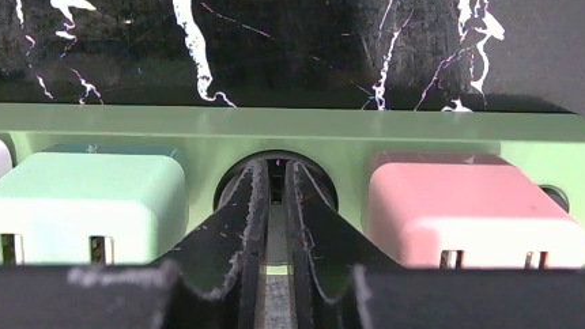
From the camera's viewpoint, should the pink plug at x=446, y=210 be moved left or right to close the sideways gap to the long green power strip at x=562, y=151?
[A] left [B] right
B
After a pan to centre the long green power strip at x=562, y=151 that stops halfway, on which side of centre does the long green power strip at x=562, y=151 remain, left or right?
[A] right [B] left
A
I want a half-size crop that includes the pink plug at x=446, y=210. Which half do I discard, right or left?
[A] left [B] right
A
